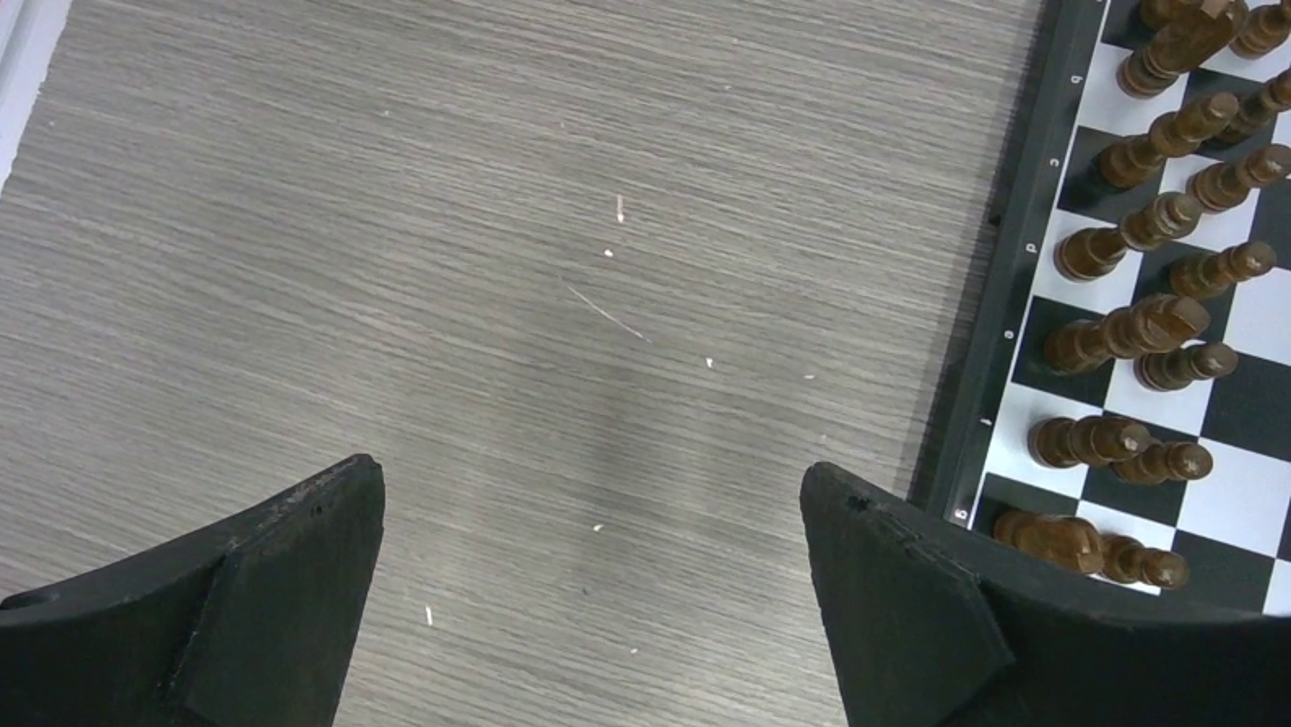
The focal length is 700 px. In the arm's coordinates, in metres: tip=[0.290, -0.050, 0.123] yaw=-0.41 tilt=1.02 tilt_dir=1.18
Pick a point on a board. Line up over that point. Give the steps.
Board: at (1217, 519)
Where the gripper would land: (602, 486)
Offset right in the picture ~ 0.203 m
Offset up in the picture ~ -0.012 m
Picture right, in the arm's axes = (cos(yaw), sin(yaw)) = (cos(-0.41), sin(-0.41)) = (0.917, -0.399)
Picture up, in the arm's axes = (-sin(yaw), cos(yaw)) = (0.399, 0.917)
Move = offset right * picture right + offset up * picture up = 0.203 * (0.917, -0.399) + (-0.012) * (0.399, 0.917) = (0.181, -0.092) m
Goal = tip + move = (0.290, -0.050) + (0.181, -0.092) = (0.471, -0.142) m
Length of the move = sqrt(0.181**2 + (-0.092)**2) = 0.203 m
Already lined up (within 0.02 m)? 0.203 >= 0.02, so no
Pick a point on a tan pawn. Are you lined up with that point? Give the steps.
Tan pawn: at (1202, 275)
Where the gripper would land: (602, 486)
Offset right in the picture ~ 0.197 m
Offset up in the picture ~ 0.067 m
Picture right, in the arm's axes = (cos(yaw), sin(yaw)) = (cos(-0.41), sin(-0.41)) = (0.917, -0.399)
Picture up, in the arm's axes = (-sin(yaw), cos(yaw)) = (0.399, 0.917)
Move = offset right * picture right + offset up * picture up = 0.197 * (0.917, -0.399) + 0.067 * (0.399, 0.917) = (0.207, -0.017) m
Goal = tip + move = (0.290, -0.050) + (0.207, -0.017) = (0.497, -0.067) m
Length of the move = sqrt(0.207**2 + (-0.017)**2) = 0.208 m
Lined up (within 0.02 m)? 0.208 >= 0.02, so no
